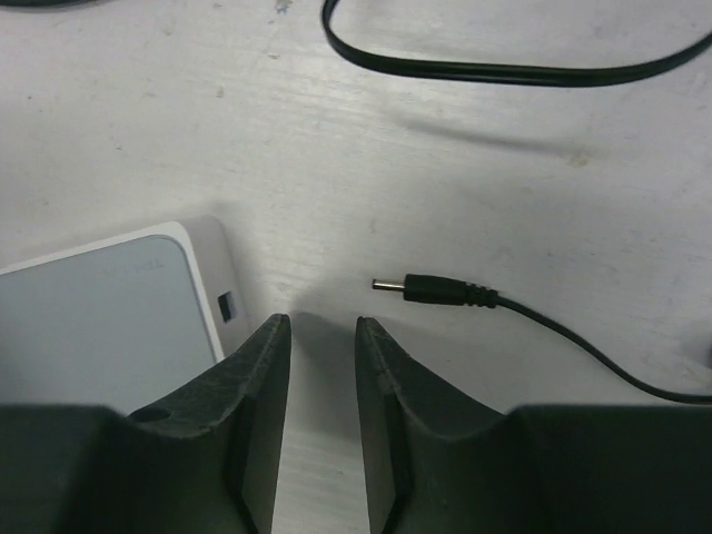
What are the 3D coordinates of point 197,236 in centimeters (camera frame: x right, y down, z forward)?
(-4.7, -0.9, 13.9)

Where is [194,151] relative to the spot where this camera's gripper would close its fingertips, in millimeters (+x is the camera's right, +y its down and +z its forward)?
(-41, -55, 1)

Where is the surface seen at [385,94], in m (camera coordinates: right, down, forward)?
(0.008, -0.049, 0.138)

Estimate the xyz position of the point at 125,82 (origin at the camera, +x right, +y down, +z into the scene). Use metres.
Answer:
(-0.074, -0.059, 0.150)

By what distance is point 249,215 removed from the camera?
0.495ft

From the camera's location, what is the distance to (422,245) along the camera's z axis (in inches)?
5.66

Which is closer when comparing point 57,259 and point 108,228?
point 57,259

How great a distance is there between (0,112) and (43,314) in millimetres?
75

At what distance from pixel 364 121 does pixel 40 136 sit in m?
0.112

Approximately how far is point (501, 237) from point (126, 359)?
0.116 meters

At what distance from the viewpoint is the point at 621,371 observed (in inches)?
5.48

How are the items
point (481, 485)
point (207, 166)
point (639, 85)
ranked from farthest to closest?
point (207, 166) > point (639, 85) > point (481, 485)

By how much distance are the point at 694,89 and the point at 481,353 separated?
8.8 cm

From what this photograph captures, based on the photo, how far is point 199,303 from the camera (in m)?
0.136

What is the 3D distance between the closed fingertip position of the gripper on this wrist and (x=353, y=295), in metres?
0.013

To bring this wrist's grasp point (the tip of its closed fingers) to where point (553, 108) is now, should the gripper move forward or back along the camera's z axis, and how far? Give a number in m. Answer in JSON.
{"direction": "back", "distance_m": 0.018}

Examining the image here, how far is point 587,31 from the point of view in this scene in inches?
4.99

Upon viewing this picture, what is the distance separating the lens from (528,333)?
0.143 metres

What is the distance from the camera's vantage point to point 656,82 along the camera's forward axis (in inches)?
4.97

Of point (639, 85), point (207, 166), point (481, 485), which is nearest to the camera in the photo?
point (481, 485)

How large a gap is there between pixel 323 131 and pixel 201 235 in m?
0.047

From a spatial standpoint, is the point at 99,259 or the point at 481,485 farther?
the point at 99,259

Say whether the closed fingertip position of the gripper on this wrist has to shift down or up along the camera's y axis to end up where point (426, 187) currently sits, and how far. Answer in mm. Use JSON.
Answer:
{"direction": "up", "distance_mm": 41}

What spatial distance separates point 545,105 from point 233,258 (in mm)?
102

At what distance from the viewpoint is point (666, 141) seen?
12.8 cm

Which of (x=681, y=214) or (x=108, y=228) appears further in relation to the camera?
(x=108, y=228)

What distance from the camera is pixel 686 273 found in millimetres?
133
